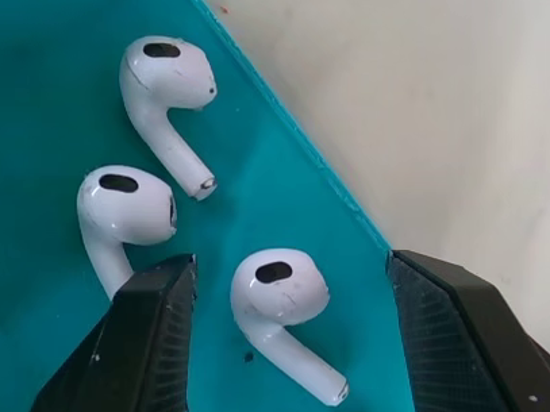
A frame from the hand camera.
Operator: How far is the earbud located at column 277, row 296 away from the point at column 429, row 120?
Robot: Approx. 63 mm.
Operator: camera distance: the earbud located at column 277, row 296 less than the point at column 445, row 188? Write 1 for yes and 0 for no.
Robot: 1
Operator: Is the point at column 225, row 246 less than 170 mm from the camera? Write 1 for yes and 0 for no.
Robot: 1
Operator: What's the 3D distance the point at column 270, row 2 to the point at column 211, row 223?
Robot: Approx. 58 mm.
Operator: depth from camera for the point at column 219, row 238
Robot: Approx. 118 mm.
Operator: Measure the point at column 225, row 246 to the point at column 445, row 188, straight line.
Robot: Approx. 55 mm.
